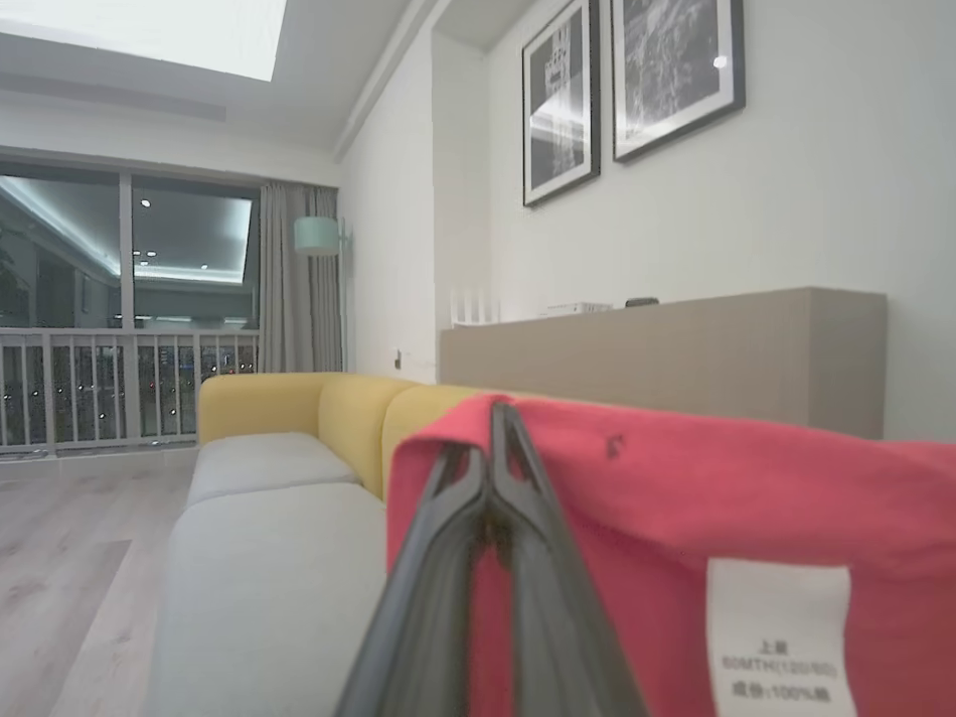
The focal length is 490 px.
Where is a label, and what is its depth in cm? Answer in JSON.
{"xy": [780, 636], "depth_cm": 9.6}
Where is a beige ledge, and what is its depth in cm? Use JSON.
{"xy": [673, 345], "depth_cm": 101.0}
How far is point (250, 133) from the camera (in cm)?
351.3
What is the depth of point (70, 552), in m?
1.917
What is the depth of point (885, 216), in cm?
88.1
